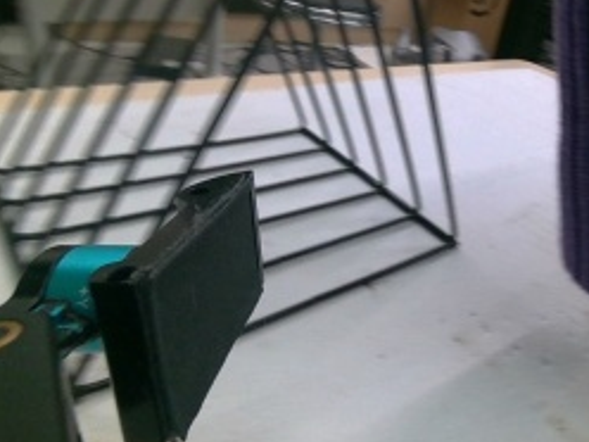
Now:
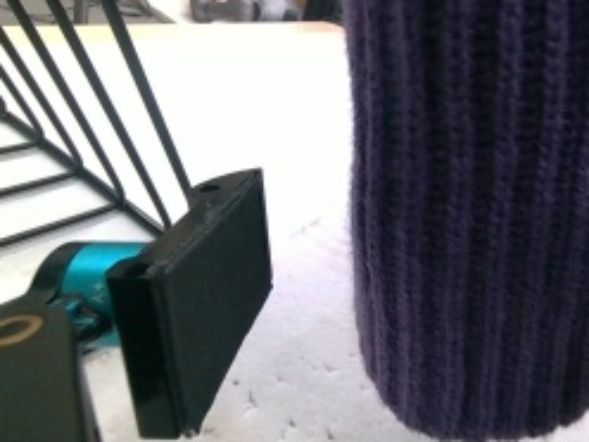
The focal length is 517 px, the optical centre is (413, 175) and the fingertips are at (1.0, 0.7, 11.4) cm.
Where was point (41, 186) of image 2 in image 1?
[328, 176]
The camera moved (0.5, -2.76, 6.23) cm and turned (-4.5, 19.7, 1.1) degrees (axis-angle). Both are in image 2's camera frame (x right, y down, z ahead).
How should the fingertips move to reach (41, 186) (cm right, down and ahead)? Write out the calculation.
In image 1: (328, 176)
Lens distortion: small
Corrected for the turn = (328, 176) rotated by (4.5, -19.7, -1.1) degrees = (125, 136)
Disparity in x = 125 - 41 = 84 px
Pixels from centre = 125 - 413 = -288 px
Depth = (focal length * move right - pixels from centre * move ahead) / disparity = (517 * 0.5 - (-288) * 6.23) / 84 = (258.5 - (-1794.24)) / 84 = 2052.74 / 84 = 24.4 cm
Right of the camera ≈ -17.8 cm
Down from the camera ≈ 0.5 cm
From the fingertips = (right, down, depth) - fingertips = (-17.8, 0.5, 24.4) - (1.0, 0.7, 11.4) = (-18.8, -0.2, 13.0) cm
Between the fingers? no
